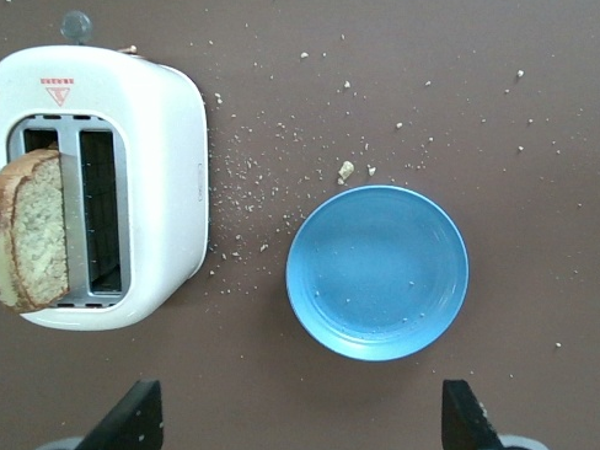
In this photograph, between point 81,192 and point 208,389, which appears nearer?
point 81,192

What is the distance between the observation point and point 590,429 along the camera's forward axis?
0.567 metres

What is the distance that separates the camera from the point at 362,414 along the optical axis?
577mm

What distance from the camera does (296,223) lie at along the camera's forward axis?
0.533m

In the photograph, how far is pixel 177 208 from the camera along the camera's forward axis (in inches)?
16.47

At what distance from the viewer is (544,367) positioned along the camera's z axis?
553 mm

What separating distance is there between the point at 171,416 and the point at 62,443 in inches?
5.36

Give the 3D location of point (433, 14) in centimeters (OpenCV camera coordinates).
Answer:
(13.9, -22.1, 48.1)

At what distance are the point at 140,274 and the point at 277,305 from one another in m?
0.206

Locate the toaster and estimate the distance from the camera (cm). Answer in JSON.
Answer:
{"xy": [159, 193], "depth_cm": 38.1}

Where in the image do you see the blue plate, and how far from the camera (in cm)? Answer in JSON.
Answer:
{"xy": [378, 269], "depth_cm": 53.4}

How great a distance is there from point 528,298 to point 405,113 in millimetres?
257

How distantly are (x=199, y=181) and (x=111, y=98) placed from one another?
0.466ft

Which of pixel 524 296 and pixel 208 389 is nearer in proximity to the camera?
pixel 524 296

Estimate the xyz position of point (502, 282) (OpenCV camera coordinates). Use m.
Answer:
(0.233, 0.066, 0.535)

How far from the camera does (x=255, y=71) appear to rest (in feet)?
1.646

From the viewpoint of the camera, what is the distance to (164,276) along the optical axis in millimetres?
403

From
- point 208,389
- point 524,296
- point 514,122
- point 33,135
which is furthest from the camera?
point 208,389

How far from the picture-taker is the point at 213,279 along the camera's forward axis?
1.804ft
